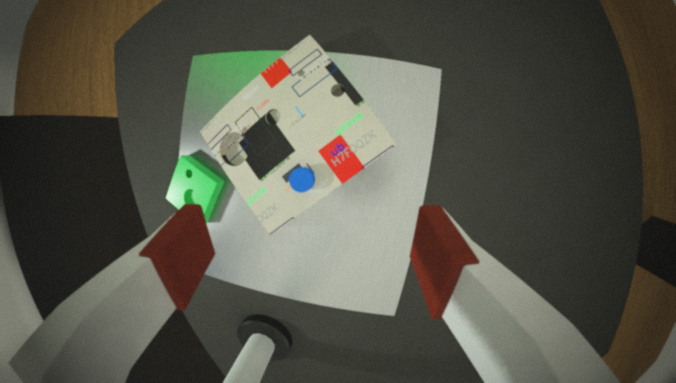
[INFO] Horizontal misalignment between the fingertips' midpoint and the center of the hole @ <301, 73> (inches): 4.9 inches
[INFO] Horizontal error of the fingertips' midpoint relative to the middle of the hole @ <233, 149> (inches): 5.1 inches
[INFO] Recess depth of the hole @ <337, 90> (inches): 0.8 inches
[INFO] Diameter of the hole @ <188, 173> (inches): 0.5 inches
